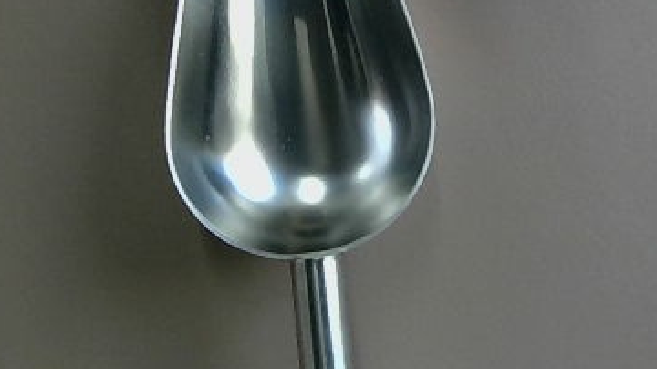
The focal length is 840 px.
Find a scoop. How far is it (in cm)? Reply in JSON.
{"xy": [302, 101], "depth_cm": 31.1}
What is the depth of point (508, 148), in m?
0.342
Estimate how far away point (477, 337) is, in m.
0.340
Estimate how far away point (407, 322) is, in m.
0.342
